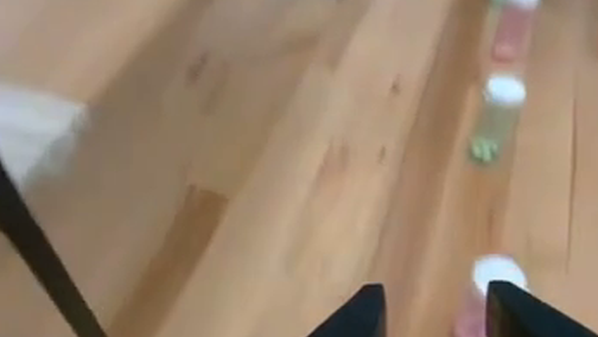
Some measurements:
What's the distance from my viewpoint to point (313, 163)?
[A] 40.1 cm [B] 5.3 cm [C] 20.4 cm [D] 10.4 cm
[A]
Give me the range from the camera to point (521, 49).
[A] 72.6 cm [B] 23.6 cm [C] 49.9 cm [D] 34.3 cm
[C]
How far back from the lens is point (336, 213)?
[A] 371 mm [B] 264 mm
[A]
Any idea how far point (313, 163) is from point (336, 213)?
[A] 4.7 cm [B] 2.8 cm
[A]
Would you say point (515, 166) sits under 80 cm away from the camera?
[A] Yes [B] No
[A]
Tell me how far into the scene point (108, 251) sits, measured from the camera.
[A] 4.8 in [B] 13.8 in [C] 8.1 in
[B]
